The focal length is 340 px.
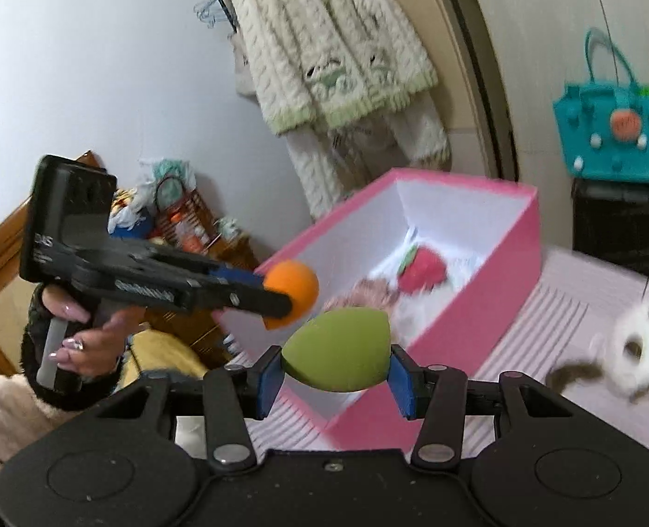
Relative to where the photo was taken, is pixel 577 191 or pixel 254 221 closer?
pixel 577 191

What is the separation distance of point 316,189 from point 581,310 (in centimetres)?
83.7

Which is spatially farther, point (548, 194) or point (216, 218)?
point (216, 218)

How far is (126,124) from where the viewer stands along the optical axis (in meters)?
1.108

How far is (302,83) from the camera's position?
32.45 inches

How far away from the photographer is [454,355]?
0.247 metres

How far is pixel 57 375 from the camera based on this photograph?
0.210 m

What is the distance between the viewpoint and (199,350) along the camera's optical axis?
3.734 feet

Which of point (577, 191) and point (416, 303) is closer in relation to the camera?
point (416, 303)

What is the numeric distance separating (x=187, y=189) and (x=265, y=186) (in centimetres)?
39.2

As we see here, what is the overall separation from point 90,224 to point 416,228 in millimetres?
386

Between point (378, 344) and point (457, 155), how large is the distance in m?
1.229

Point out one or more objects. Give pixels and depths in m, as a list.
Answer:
- green sponge (339, 349): 0.135 m

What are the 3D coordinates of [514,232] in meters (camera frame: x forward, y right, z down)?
(0.264, 0.162, -0.028)

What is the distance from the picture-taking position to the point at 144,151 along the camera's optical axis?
1.184 meters

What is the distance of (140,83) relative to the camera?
1.086 m

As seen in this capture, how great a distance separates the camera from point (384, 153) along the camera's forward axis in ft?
4.536

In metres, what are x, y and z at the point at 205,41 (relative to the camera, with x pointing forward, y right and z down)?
(1.165, -0.497, -0.924)
